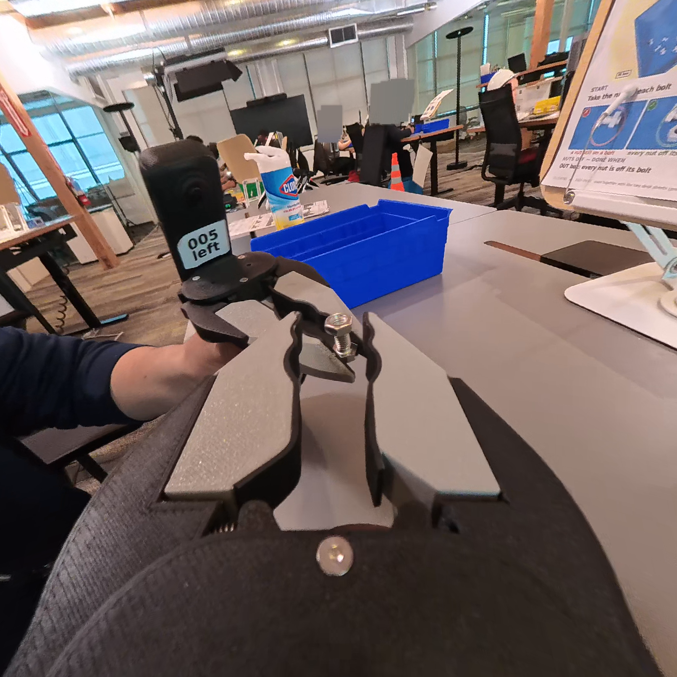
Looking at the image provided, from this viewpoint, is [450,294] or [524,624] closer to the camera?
[524,624]

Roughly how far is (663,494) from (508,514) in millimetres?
233

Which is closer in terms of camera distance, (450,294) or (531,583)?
(531,583)

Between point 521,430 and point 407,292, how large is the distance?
11.32 inches

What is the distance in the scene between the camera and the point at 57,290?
12.783ft

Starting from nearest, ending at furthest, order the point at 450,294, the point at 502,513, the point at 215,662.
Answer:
the point at 215,662 → the point at 502,513 → the point at 450,294

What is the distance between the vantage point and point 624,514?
194 millimetres

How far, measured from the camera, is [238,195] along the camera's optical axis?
234.6cm

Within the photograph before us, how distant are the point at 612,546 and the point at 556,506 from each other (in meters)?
0.190

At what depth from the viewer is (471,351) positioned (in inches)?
13.75

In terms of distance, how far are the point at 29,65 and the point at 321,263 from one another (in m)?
6.285

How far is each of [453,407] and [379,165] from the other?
7.888ft

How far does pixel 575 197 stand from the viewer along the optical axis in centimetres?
32.1

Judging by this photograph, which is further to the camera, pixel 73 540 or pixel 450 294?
pixel 450 294

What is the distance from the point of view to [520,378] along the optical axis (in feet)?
0.991

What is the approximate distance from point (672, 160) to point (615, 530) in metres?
0.291

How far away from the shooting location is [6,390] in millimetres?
315

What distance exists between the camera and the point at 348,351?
161mm

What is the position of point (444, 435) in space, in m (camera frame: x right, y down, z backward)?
(0.026, 0.024, -0.075)

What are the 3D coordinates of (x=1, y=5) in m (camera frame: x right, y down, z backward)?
(-3.579, -3.533, -3.264)

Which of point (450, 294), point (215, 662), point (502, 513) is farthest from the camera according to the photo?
point (450, 294)

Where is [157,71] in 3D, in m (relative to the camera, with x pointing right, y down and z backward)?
(-0.751, -1.105, -1.283)

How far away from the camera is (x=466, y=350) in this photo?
35.3cm
